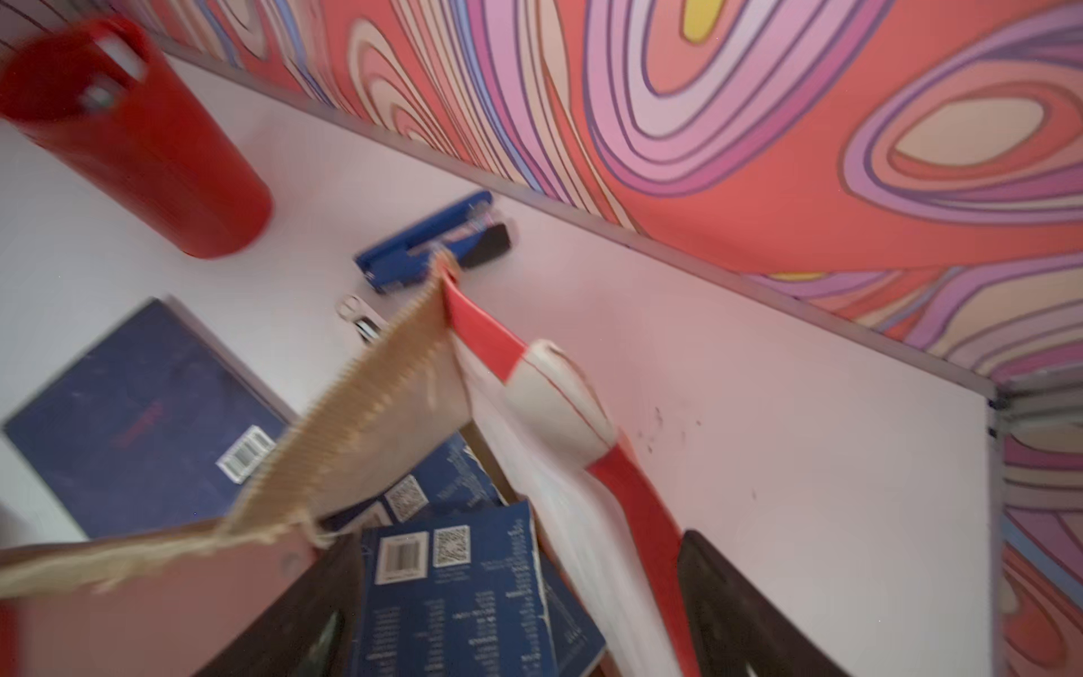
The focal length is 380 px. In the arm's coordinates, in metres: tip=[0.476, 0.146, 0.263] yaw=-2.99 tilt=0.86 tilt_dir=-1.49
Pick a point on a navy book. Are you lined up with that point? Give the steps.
Navy book: pixel (453, 607)
Where the gripper would land if lowered straight down: (503, 524)
Offset right in the image ≈ -0.032 m
Offset up in the image ≈ -0.047 m
Image right, in the arm's axes = (cos(yaw), sin(yaw)) = (cos(-2.99), sin(-2.99)) = (-0.989, -0.151)
Image up, in the arm's axes = (-sin(yaw), cos(yaw)) = (0.151, -0.989)
Move = offset right × image right + offset up × image up = -0.032 × (-0.989, -0.151) + (-0.047) × (0.151, -0.989) = (0.025, 0.051) m
Goal = tip + move = (0.476, 0.146) + (0.025, 0.051) = (0.501, 0.197) m
Distance to move = √(0.025² + 0.051²) = 0.057 m
Lined up (within 0.02 m)? 0.057 ≥ 0.02, so no
